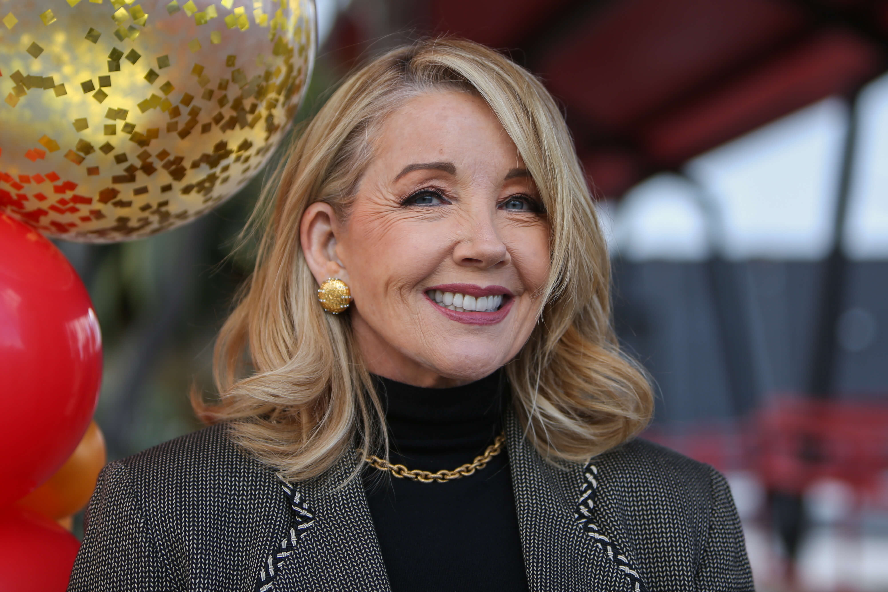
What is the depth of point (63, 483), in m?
1.820
